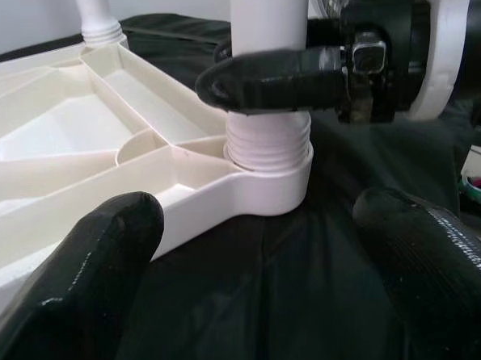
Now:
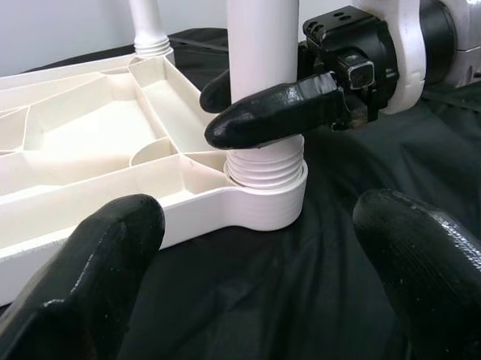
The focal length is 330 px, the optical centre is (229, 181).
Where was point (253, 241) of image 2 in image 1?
[263, 228]
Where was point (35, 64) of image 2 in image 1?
out of view
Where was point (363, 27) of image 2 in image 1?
moved
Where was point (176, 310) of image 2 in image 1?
[200, 314]
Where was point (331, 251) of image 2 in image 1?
[345, 226]
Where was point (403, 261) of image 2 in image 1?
on the gripper
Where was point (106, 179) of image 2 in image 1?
[92, 182]
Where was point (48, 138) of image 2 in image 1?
[2, 145]
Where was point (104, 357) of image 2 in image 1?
on the gripper
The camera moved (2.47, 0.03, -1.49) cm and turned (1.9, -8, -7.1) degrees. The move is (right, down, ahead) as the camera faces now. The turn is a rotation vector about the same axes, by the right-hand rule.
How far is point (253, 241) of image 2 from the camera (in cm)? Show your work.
Match in image 1: (263, 228)
Lens distortion: small
Corrected for the turn = (263, 228) rotated by (-1.9, 8, 7.1) degrees = (304, 247)
Disparity in x = 304 - 253 = 51 px
Pixels from centre = 304 - 229 = 75 px
Depth = (focal length * move right - pixels from centre * move ahead) / disparity = (330 * 2.47 - 75 * (-1.49)) / 51 = (815.1 - (-111.75)) / 51 = 926.85 / 51 = 18.2 cm
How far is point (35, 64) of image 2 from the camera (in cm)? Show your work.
Match in image 1: out of view, so can't triangulate
Estimated depth ~ 47.9 cm
